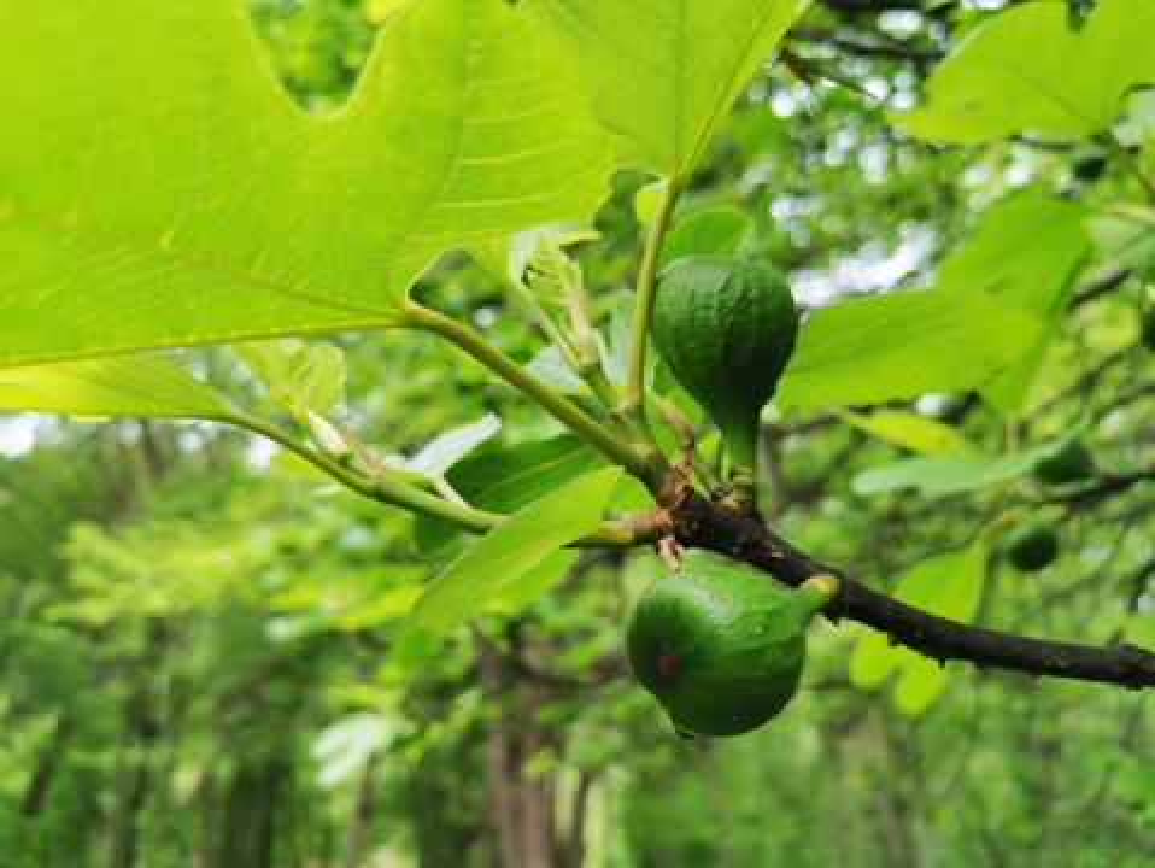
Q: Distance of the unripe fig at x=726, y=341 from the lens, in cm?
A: 35.2 centimetres.
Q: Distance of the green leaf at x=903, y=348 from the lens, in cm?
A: 38.3 centimetres.
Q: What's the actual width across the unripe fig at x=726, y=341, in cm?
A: 2.8 centimetres.
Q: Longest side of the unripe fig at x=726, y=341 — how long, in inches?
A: 1.7 inches.
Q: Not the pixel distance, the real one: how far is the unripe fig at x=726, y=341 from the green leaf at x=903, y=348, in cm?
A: 5.1 centimetres.
